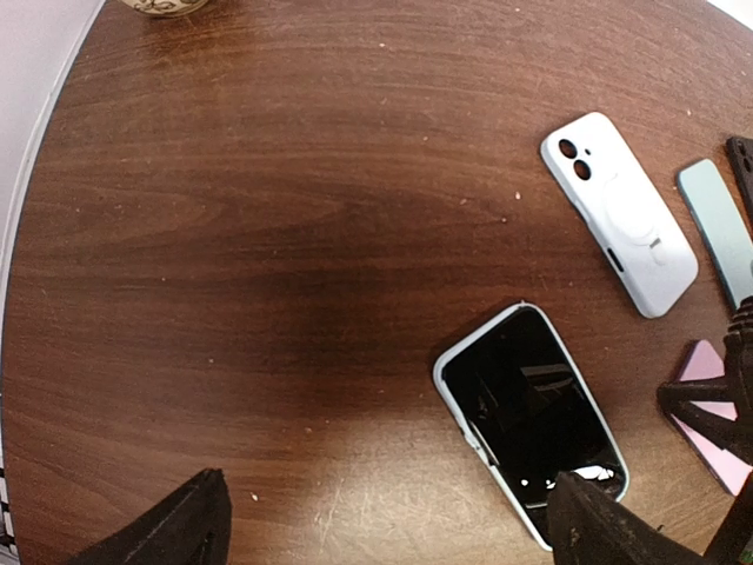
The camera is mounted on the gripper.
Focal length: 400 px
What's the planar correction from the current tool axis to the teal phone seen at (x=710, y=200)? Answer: Right: 28.1 centimetres, up: 5.4 centimetres.
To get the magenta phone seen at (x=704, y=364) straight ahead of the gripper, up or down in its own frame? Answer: Down.
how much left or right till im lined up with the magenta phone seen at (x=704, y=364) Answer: Right: 24.1 centimetres.
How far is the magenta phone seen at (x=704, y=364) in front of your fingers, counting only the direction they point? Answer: Around 13.1 centimetres.
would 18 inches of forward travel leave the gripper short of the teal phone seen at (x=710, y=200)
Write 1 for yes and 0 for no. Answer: 0
